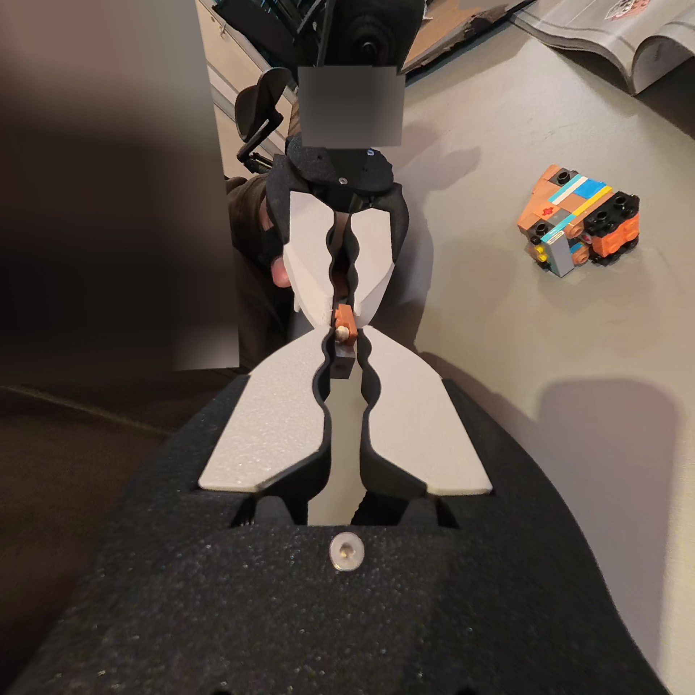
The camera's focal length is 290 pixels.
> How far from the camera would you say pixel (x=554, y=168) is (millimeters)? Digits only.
153
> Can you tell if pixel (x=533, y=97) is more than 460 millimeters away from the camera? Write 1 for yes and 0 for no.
0
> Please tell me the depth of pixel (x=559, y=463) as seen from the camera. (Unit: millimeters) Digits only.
139
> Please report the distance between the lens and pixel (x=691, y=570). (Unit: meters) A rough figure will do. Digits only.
0.10
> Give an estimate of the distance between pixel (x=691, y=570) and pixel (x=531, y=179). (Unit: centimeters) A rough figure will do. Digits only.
21
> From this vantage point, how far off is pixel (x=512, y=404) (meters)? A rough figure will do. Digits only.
0.16
